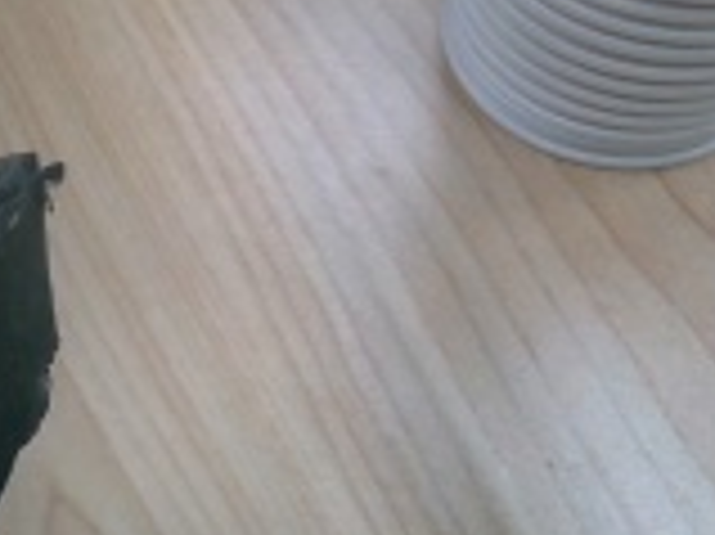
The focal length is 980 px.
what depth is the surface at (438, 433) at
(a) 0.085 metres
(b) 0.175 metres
(b) 0.175 metres
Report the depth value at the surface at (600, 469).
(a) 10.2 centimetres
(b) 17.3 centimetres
(b) 17.3 centimetres
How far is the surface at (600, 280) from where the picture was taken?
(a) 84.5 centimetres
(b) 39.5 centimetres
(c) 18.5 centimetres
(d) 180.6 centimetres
(c) 18.5 centimetres
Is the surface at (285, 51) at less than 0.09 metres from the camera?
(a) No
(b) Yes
(a) No
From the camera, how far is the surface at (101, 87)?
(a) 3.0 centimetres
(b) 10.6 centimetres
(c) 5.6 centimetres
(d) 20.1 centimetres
(d) 20.1 centimetres
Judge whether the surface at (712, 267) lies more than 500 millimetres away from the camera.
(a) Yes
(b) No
(b) No
